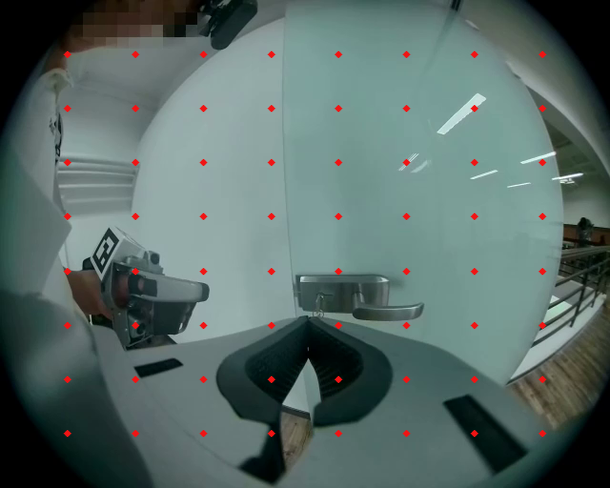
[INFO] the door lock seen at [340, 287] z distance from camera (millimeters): 250
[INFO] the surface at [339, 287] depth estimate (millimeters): 251
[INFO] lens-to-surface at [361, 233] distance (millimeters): 248
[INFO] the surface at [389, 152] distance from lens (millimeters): 223
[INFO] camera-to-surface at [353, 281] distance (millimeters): 244
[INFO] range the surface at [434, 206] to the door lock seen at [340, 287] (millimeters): 233
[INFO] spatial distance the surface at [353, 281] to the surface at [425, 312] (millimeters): 179
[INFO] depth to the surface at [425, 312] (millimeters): 231
